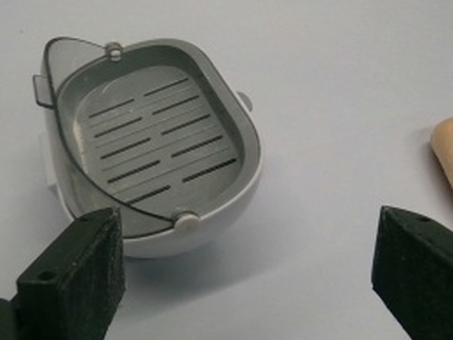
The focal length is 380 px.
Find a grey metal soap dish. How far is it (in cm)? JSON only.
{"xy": [155, 152], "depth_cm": 17.8}
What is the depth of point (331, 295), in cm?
17.6
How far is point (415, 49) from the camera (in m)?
0.337
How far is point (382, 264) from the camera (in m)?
0.094
